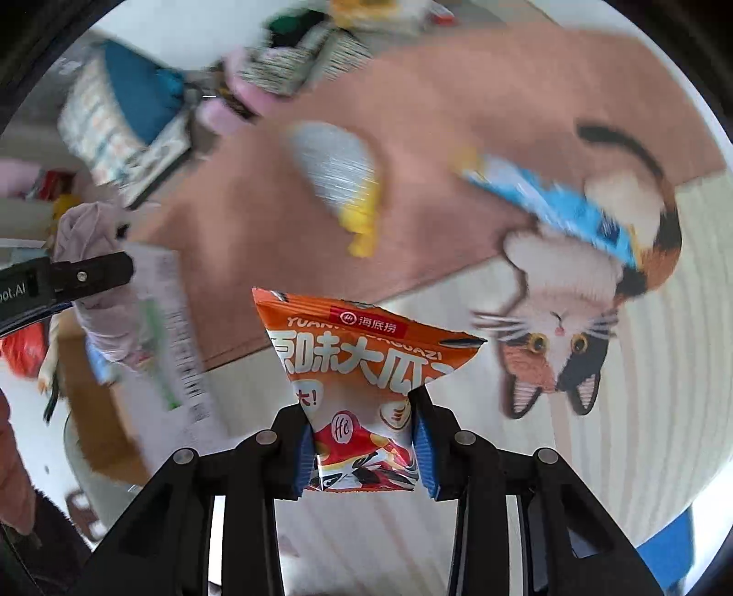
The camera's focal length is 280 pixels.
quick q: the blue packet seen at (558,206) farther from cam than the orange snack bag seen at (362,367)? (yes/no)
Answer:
yes
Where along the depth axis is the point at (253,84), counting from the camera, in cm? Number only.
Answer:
54.3
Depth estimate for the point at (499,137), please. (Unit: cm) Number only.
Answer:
18.3
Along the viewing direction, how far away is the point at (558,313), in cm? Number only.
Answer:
18.0
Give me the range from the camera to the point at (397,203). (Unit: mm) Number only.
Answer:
210
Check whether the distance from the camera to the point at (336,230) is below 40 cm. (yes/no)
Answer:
yes
